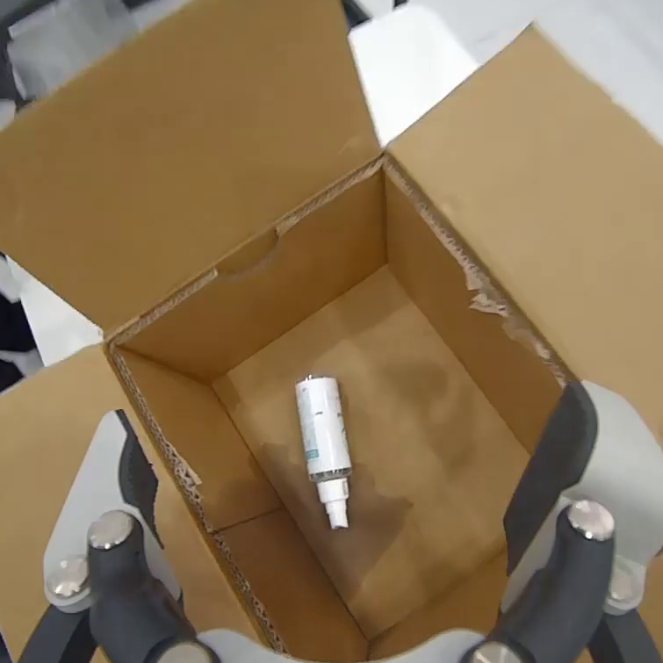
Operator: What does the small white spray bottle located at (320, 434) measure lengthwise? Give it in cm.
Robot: Maybe 13.3 centimetres.
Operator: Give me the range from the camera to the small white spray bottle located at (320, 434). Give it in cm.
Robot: Somewhere near 37.2 centimetres.
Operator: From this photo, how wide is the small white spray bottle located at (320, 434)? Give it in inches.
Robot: Around 1.5 inches across.
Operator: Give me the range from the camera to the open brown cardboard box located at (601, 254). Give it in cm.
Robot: It's roughly 24.2 centimetres from the lens.
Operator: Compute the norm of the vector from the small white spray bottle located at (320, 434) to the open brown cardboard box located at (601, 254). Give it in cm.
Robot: It's about 25.2 centimetres.
